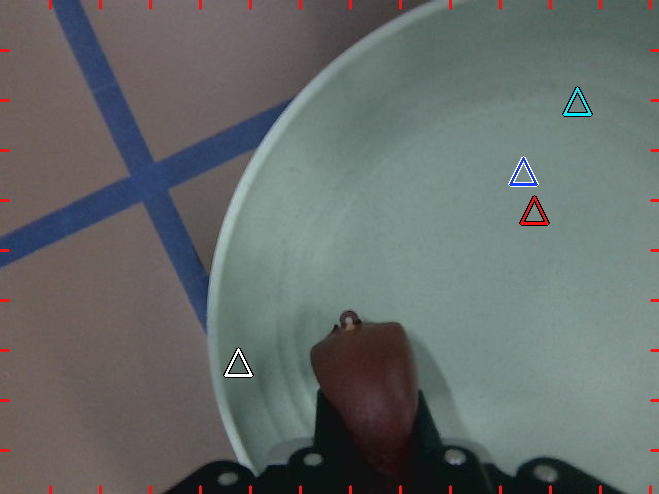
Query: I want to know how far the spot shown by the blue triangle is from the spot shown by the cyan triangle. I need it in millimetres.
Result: 26
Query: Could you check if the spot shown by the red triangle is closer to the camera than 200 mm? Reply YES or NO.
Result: YES
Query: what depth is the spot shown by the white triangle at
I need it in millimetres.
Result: 147
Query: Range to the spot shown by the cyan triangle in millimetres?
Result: 146
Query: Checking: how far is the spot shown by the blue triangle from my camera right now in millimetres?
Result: 151
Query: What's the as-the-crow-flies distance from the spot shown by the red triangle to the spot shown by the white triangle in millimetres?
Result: 106
